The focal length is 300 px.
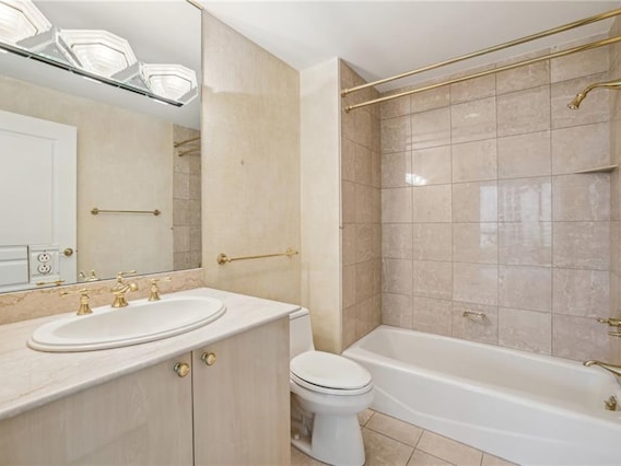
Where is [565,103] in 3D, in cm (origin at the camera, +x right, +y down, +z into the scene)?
(162, -82, 199)

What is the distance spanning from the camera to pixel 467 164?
7.49ft

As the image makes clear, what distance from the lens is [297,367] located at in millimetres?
1647

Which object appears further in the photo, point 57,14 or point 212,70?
point 212,70

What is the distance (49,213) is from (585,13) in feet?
9.06

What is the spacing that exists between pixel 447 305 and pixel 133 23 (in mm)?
2627

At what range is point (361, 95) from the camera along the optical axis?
236cm

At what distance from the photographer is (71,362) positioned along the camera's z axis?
678 mm

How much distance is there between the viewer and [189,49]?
4.98 ft

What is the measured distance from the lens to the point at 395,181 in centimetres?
257

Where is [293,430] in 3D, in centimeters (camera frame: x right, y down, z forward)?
(-10, 115, 174)

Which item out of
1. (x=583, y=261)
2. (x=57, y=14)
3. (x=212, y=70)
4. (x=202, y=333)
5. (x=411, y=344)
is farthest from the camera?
(x=411, y=344)

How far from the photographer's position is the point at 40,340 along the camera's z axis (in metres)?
0.75

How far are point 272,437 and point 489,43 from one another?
249 centimetres

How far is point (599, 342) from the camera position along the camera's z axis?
1917 millimetres

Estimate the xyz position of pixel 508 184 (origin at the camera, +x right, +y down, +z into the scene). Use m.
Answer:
(1.37, -0.34, 2.15)

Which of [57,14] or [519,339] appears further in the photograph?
[519,339]

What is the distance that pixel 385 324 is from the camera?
2.64m

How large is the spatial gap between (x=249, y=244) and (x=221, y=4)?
1288 millimetres

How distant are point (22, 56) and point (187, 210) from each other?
0.80m

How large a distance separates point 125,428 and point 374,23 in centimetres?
210

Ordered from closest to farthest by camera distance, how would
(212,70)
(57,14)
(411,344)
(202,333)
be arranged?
(202,333) → (57,14) → (212,70) → (411,344)

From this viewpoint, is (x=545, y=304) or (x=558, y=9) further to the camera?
(x=545, y=304)
